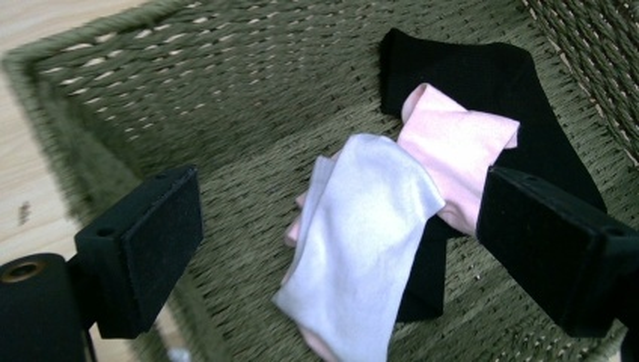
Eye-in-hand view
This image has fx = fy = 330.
Now find how far the black sock near (489, 71) is from the white sock near (365, 227). about 7.3 in
Need depth of the white sock near (365, 227) from the camera. about 8.3 in
Need depth of the black sock near (489, 71) from the camera. about 11.1 in
Depth estimate for the pink sock near (458, 151), please. about 9.9 in
Which one is more distant from the lens: the point at (403, 156) or the point at (178, 82)? the point at (403, 156)
If I'm looking through this camera, how far away is the point at (146, 319)? about 2.8 in
Which is closer to the camera if you compare the point at (258, 38) and the point at (143, 18)? the point at (143, 18)
Estimate how far the point at (143, 18) lies from the pink sock near (458, 151) in the physical scene. about 8.7 in
